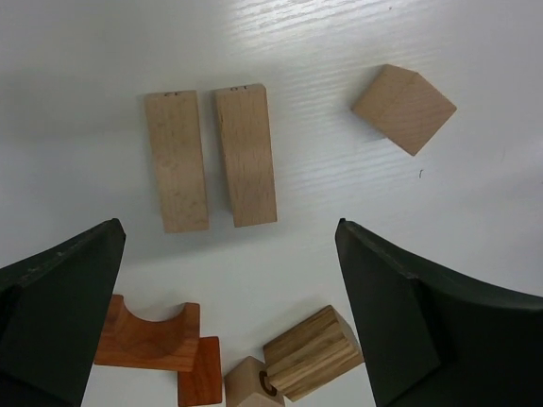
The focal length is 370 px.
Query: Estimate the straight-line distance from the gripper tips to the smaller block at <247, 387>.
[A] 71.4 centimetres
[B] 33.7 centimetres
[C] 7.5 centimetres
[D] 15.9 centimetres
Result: D
